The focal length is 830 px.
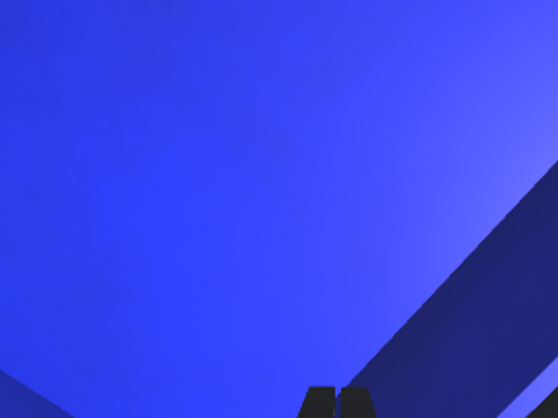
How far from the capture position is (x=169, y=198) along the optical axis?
10.20 inches

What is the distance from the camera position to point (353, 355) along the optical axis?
10.84 inches

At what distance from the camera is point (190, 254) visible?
26.6cm

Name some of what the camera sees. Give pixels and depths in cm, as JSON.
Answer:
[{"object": "bin", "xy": [293, 88], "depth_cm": 24.2}]

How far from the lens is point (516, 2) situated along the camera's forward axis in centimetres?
22.7

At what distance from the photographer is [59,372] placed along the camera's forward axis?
11.27 inches

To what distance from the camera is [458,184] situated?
250mm
